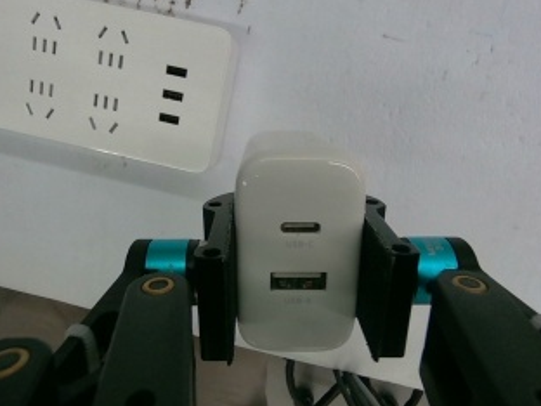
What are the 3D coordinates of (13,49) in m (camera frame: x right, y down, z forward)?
(-0.156, -0.093, 0.218)

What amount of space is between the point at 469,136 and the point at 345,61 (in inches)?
3.61

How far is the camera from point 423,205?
0.257 metres

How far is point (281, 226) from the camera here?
0.091 m

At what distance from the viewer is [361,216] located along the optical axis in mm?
92

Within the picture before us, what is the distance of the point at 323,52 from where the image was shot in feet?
0.783

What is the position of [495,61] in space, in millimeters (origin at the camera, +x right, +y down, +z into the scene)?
(136, -86, 234)

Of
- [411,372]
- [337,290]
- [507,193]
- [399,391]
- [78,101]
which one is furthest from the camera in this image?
[399,391]

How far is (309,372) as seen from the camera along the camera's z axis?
100.0 centimetres

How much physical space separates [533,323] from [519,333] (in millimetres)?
11

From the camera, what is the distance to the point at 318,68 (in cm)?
24.1

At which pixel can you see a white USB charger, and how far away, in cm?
(300, 254), 9.3 cm

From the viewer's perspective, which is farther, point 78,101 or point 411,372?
point 411,372

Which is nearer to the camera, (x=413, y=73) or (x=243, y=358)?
(x=413, y=73)

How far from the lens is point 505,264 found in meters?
0.263

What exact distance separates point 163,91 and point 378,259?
179 millimetres

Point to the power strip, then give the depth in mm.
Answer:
[59, 82], 221 mm

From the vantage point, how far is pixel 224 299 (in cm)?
8.0

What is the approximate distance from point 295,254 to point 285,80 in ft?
0.578
